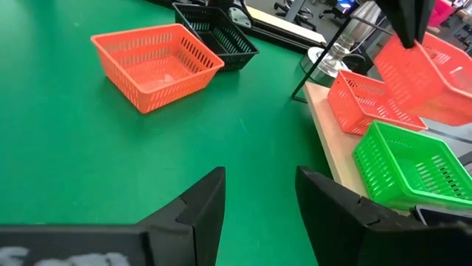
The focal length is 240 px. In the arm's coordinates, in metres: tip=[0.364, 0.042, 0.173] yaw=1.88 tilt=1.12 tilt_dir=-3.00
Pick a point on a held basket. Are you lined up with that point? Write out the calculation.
Held basket: at (432, 77)
Spot straight below the gripper: below the picture
Error right in the picture ≈ 0.210 m
Error up in the picture ≈ 0.159 m
Picture right, in the arm's axes = (cos(yaw), sin(yaw)) = (cos(1.88), sin(1.88)) = (-0.304, 0.953)
Picture up, in the arm's axes = (-sin(yaw), cos(yaw)) = (-0.953, -0.304)
Move = error right * picture right + error up * picture up = 0.210 * (-0.304, 0.953) + 0.159 * (-0.953, -0.304) = (-0.215, 0.152) m
Goal = tip + move = (0.364, 0.042) + (-0.215, 0.152) = (0.149, 0.194) m
Length of the move = sqrt((-0.215)^2 + 0.152^2) = 0.263 m
Lined up (within 0.02 m)? 0.263 >= 0.02, so no
